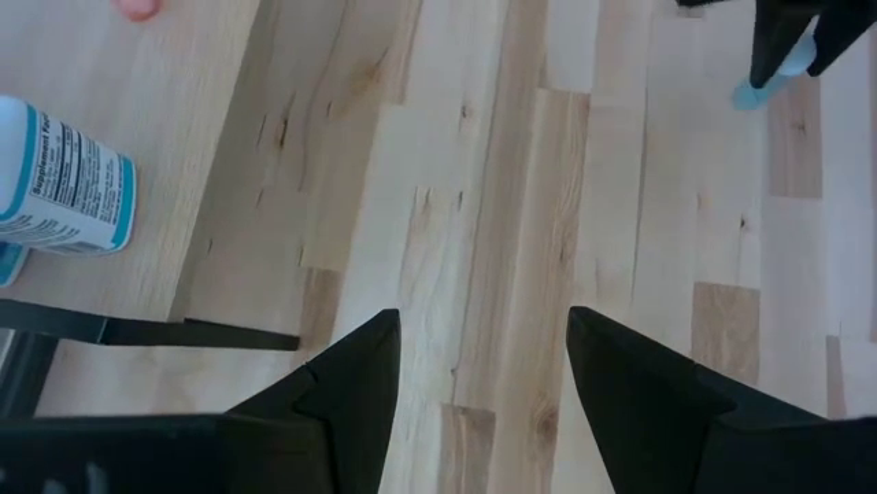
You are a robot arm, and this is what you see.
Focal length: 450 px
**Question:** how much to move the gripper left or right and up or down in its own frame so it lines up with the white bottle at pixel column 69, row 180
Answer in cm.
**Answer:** left by 16.1 centimeters, then up by 2.2 centimeters

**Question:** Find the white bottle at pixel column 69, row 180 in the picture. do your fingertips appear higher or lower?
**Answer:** lower

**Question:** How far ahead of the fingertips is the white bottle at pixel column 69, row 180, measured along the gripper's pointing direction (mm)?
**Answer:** approx. 79 millimeters

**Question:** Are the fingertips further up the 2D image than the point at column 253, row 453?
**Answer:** yes

